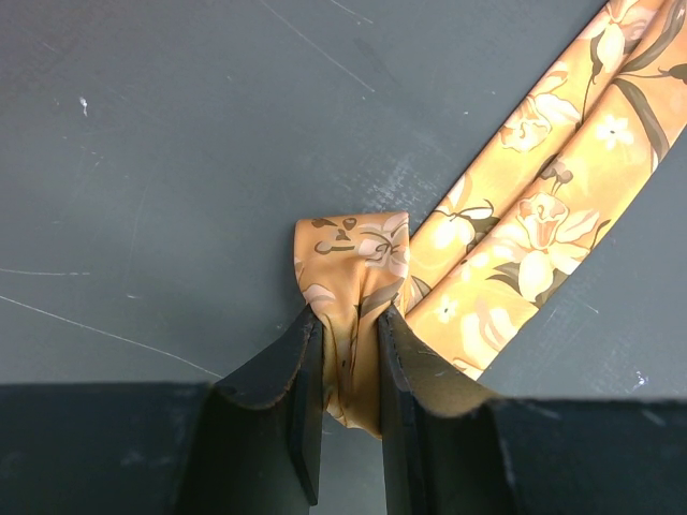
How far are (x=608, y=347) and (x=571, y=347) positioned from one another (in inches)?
0.63

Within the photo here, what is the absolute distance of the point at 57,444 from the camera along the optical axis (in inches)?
1.27

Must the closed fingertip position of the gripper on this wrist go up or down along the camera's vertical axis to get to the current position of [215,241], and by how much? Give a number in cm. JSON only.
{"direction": "up", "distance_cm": 2.5}

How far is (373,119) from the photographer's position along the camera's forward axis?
0.16m

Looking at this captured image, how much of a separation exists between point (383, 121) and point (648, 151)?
0.365 feet

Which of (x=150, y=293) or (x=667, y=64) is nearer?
(x=150, y=293)

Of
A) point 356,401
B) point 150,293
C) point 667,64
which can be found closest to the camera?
point 356,401

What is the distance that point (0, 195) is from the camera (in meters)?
0.14

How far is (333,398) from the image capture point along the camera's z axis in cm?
12.7

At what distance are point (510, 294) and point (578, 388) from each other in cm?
4.8

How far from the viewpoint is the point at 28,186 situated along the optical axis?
14.3 cm

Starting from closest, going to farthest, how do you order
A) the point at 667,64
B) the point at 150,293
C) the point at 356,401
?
the point at 356,401
the point at 150,293
the point at 667,64

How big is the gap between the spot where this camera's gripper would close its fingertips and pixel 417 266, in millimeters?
31

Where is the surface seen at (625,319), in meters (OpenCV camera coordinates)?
(0.112, 0.025, 0.169)

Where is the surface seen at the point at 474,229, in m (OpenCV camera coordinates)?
(0.049, -0.011, 0.161)

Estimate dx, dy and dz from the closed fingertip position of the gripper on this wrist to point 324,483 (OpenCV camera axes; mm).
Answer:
(-10, 63, 2)

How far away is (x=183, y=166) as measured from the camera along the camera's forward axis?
0.15 meters

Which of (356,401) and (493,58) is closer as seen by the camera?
(356,401)

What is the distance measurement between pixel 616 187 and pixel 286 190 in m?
0.13

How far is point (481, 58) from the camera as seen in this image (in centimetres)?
16.5

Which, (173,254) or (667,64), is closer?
(173,254)

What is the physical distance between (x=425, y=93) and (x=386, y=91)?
1.5 centimetres

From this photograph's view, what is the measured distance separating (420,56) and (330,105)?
4.1 centimetres

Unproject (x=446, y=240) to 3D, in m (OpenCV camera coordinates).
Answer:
(0.037, -0.007, 0.160)

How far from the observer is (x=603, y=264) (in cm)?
16.8

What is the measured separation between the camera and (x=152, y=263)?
5.78 inches

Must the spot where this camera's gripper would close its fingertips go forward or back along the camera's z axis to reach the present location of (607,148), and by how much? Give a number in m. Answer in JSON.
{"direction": "forward", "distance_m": 0.018}
